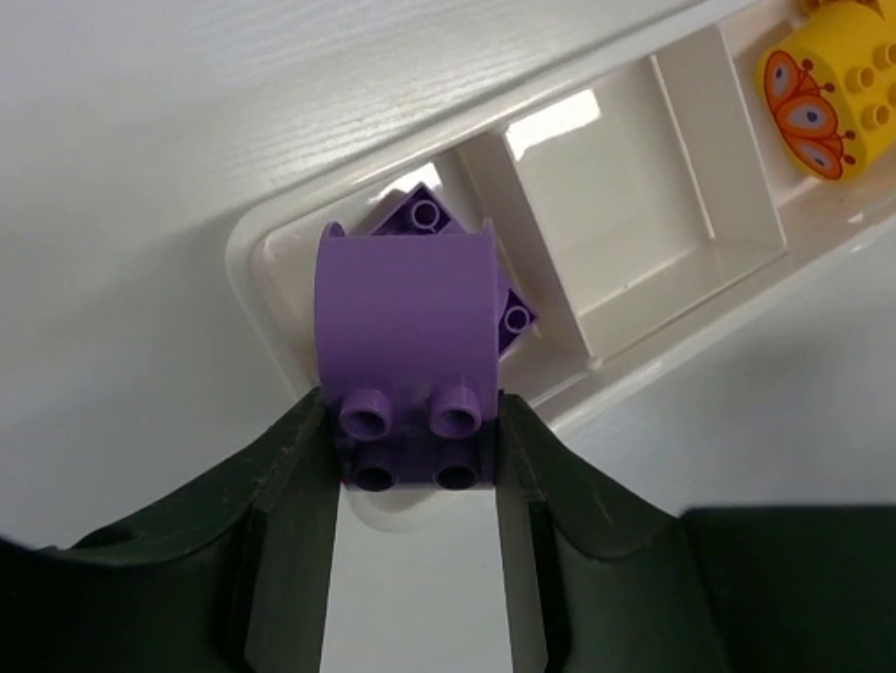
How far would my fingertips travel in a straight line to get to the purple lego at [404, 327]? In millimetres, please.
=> Roughly 28 mm.
